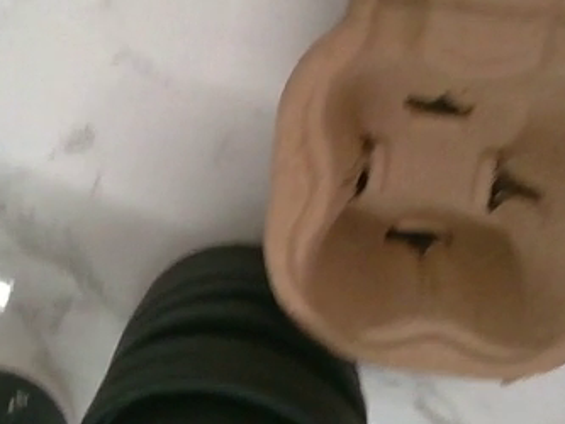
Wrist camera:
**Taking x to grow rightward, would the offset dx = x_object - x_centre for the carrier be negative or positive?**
positive

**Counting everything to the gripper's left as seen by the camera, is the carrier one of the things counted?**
no

